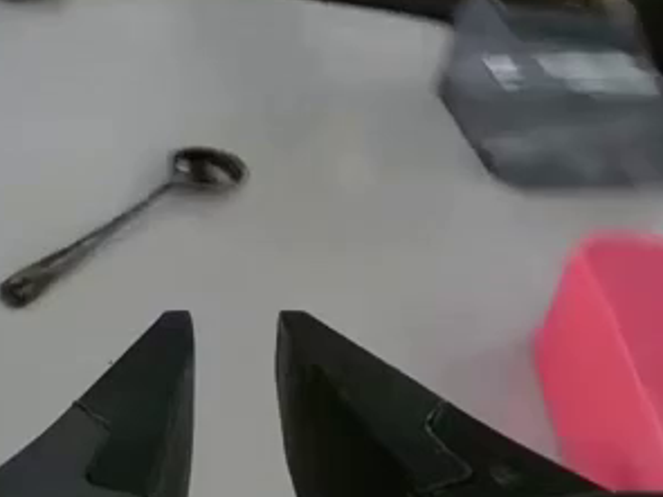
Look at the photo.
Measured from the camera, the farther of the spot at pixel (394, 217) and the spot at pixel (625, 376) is the spot at pixel (394, 217).
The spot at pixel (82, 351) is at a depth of 31 centimetres.
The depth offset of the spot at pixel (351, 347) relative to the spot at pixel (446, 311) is -30 centimetres.
